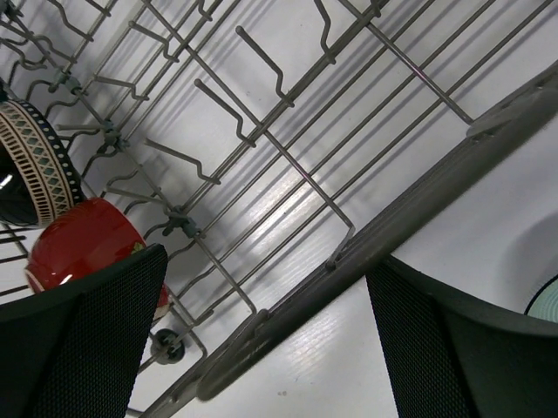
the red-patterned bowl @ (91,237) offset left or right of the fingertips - left: 0.12 m
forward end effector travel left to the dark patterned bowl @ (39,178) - 0.09 m
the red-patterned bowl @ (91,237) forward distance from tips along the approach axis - 0.05 m
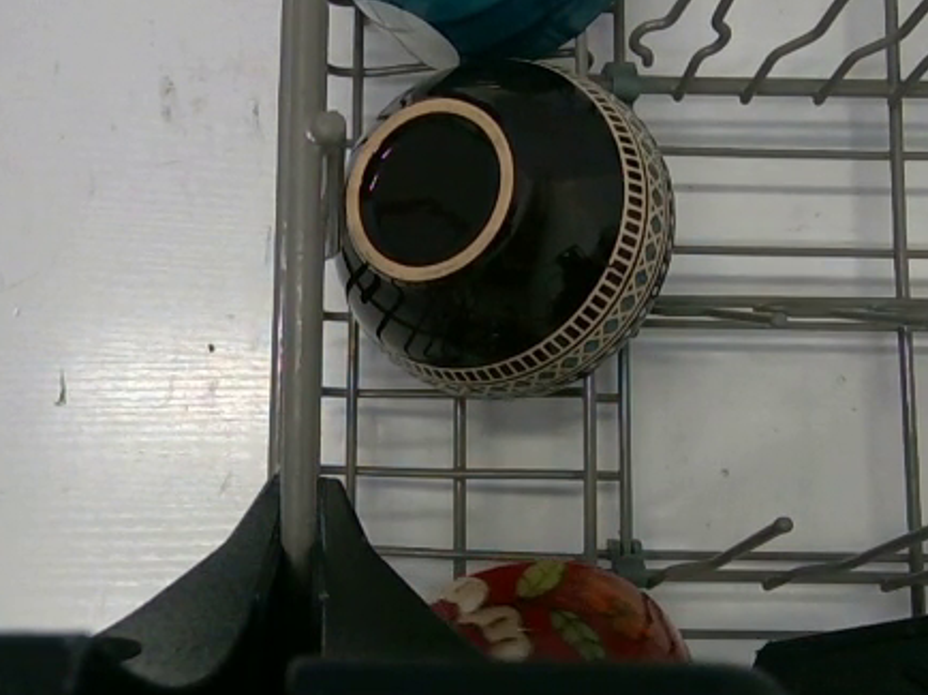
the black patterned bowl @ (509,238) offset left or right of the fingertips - right: 0.05 m
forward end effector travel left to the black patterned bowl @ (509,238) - 0.10 m
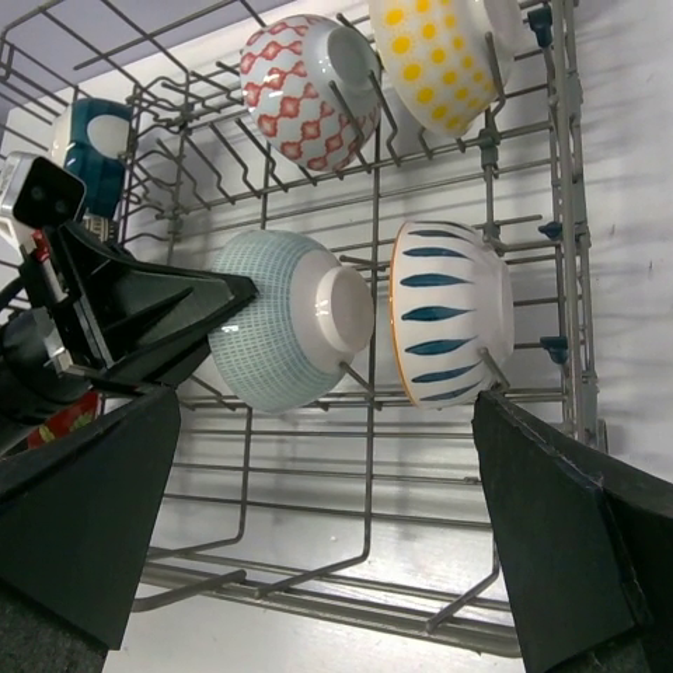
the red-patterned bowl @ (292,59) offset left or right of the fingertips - left: 0.03 m
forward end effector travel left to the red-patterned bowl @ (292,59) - 0.30 m
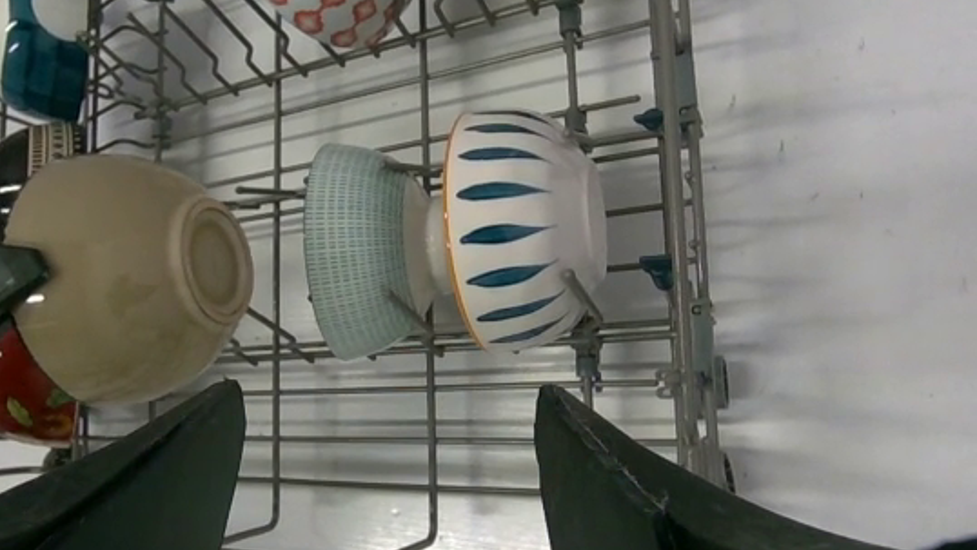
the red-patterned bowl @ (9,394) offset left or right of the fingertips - left: 0.24 m
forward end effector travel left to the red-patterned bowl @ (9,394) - 0.16 m
